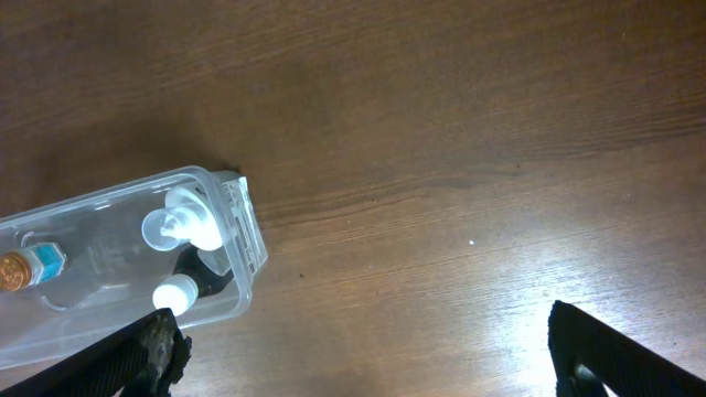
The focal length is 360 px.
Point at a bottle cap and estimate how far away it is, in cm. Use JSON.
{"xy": [174, 296], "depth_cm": 28.8}
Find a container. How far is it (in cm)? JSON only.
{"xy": [62, 313], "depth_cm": 43.2}
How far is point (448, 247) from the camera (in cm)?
38.2
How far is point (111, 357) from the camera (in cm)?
7.0
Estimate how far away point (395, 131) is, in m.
0.367
